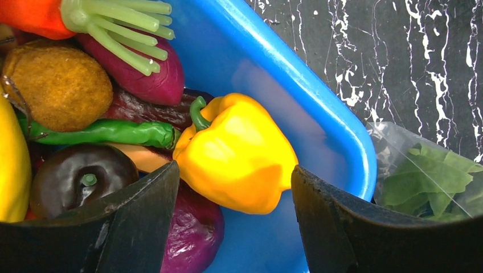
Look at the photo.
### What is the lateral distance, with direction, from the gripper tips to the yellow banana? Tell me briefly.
Roughly 12.1 cm to the left.

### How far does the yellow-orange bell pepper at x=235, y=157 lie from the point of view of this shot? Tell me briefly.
Somewhere near 14.8 cm.

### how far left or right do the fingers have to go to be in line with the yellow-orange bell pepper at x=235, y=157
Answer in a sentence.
I'd say 0.1 cm to the right.

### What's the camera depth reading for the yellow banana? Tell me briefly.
13.5 cm.

